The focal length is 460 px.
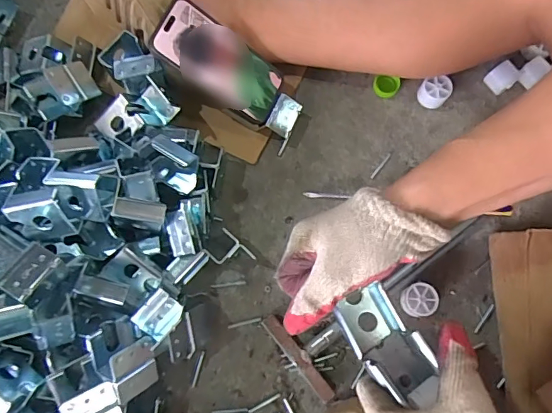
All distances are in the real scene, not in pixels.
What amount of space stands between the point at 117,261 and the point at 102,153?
11.5cm

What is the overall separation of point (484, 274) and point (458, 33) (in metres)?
0.265

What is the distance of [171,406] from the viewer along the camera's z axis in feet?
1.591

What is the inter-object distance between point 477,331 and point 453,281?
0.190 feet

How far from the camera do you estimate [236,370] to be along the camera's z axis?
1.623 ft

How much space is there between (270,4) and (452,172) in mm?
312

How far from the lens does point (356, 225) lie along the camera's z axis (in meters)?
0.325

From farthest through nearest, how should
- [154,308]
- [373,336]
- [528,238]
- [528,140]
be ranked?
1. [528,238]
2. [154,308]
3. [373,336]
4. [528,140]

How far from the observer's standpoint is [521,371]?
48.6cm

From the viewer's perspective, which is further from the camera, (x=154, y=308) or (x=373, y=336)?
(x=154, y=308)

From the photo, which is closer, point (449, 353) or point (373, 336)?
point (449, 353)

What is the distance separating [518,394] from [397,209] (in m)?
0.310

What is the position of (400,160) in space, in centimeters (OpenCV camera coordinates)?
(14.7, -5.4, 54.0)

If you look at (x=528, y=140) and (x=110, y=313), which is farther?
(x=110, y=313)

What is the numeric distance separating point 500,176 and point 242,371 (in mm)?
332

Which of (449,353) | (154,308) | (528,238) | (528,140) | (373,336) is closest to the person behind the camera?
(528,140)

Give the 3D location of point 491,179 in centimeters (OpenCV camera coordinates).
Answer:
(14.4, -1.8, 30.6)

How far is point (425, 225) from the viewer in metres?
0.317

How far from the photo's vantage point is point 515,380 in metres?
0.484

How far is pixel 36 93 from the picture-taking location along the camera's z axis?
0.521m

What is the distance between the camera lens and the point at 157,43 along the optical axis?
46.0cm

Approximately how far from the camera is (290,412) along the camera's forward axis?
19.05 inches

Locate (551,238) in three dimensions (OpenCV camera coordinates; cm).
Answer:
(30.6, 3.6, 50.7)
